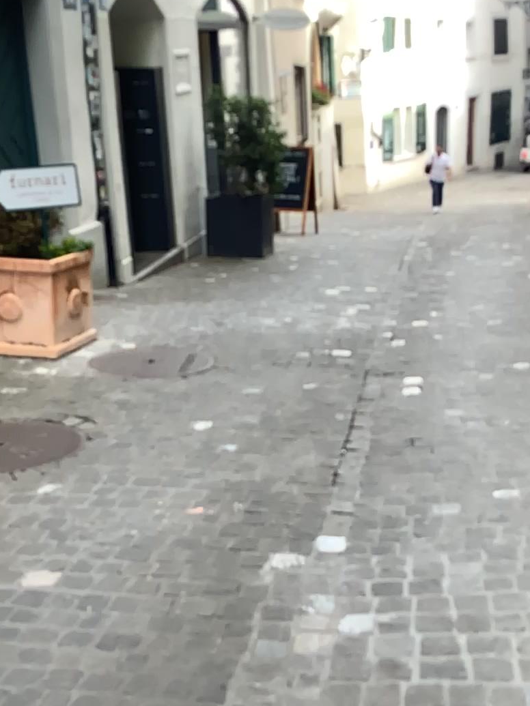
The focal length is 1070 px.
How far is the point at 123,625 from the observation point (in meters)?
3.00

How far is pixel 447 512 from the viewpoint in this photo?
3.69 meters

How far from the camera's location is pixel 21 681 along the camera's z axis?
2.72 m

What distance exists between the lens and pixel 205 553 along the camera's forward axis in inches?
137

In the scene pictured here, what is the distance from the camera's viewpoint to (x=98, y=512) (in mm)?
3816

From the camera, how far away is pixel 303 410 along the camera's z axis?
4907 mm

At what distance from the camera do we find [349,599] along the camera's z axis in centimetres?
312
